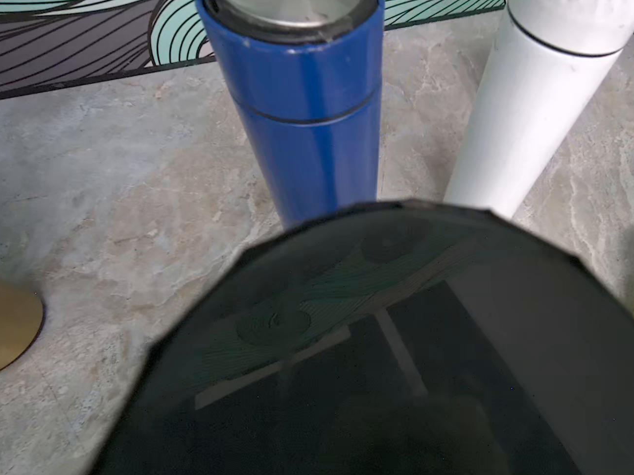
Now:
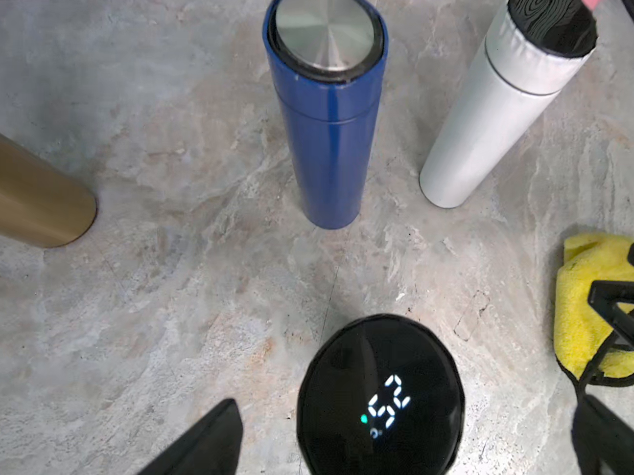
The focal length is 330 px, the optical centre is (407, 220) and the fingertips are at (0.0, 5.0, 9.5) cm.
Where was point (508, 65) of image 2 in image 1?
[552, 22]
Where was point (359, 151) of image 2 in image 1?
[364, 166]
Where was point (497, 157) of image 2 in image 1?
[539, 168]
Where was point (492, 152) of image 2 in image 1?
[534, 160]
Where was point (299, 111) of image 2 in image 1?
[263, 112]
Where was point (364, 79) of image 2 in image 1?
[355, 39]
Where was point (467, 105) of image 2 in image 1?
[494, 103]
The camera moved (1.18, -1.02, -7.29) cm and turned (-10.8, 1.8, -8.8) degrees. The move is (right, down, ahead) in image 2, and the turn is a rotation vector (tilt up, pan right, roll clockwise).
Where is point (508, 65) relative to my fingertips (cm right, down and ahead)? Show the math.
Match in image 1: (552, 22)
Lens distortion: small
With the camera's turn undone = (552, 22) rotated by (10.8, -1.8, 8.8) degrees = (596, -41)
Disparity in y = -41 - 65 = -106 px
Pixels from centre = -41 - 220 = -261 px
Depth = (focal length × move down - pixels from centre × move ahead) / disparity = (330 × (-1.02) - (-261) × (-7.29)) / (-106) = (-336.6 - 1902.69) / (-106) = -2239.29 / (-106) = 21.1 cm
Right of the camera ≈ 6.5 cm
Down from the camera ≈ -9.3 cm
Offset = (right, down, depth) - fingertips = (6.5, -9.3, 21.1) - (0.0, 5.0, 9.5) = (6.5, -14.3, 11.6) cm
Between the fingers? no
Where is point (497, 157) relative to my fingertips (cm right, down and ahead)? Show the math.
Match in image 1: (539, 168)
Lens distortion: small
With the camera's turn undone = (539, 168) rotated by (10.8, -1.8, 8.8) degrees = (544, 124)
Disparity in x = 544 - 497 = 47 px
Pixels from centre = 544 - 407 = 137 px
Depth = (focal length × move right - pixels from centre × move ahead) / disparity = (330 × 1.18 - 137 × (-7.29)) / 47 = (389.4 - (-998.73)) / 47 = 1388.13 / 47 = 29.5 cm
Right of the camera ≈ 8.1 cm
Down from the camera ≈ -5.3 cm
Offset = (right, down, depth) - fingertips = (8.1, -5.3, 29.5) - (0.0, 5.0, 9.5) = (8.1, -10.3, 20.0) cm
Between the fingers? no
